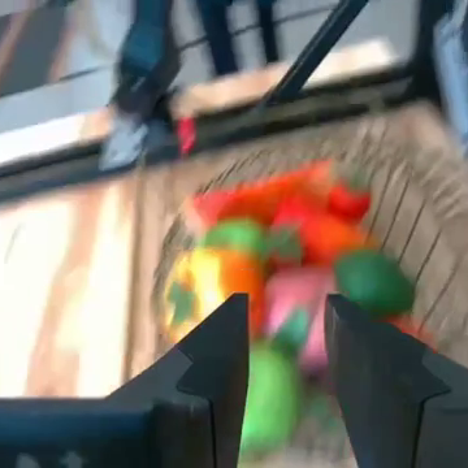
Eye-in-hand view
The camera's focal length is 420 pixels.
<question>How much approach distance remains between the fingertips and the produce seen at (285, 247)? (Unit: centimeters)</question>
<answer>22.6 centimetres</answer>
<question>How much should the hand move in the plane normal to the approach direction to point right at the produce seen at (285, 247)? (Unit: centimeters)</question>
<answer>1.8 centimetres to the right and 7.0 centimetres down</answer>
